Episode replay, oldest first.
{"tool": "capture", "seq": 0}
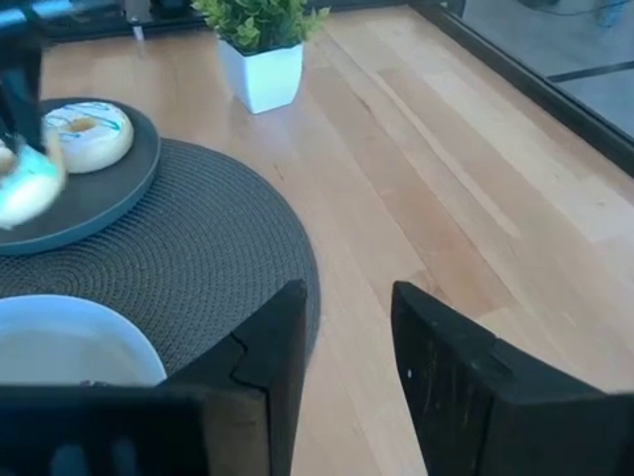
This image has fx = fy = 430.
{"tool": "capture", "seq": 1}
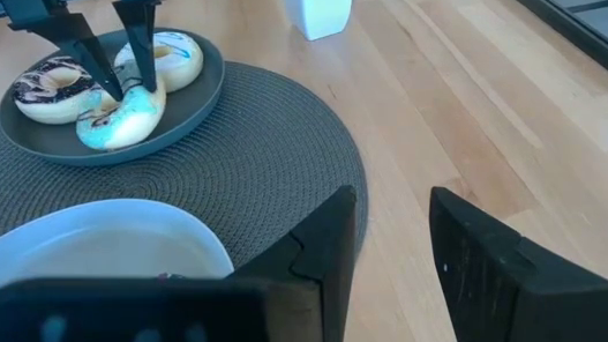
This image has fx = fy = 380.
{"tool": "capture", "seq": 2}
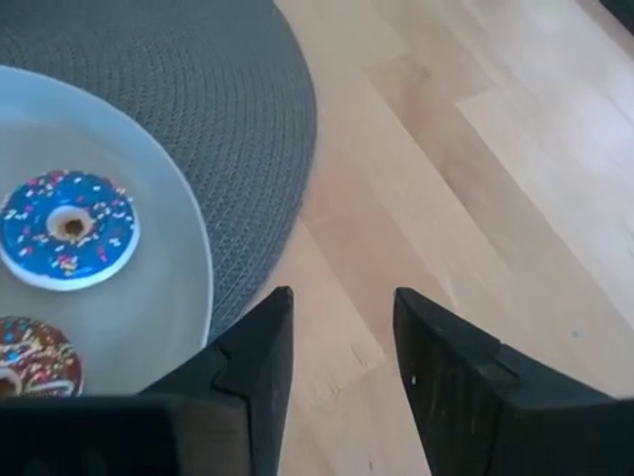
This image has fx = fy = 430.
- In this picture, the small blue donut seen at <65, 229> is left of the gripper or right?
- Left
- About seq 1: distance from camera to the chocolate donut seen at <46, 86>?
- 34.2 centimeters
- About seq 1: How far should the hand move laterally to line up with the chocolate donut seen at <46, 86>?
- Left: 30.0 centimeters
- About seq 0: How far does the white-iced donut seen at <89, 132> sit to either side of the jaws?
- Left: 20.5 centimeters
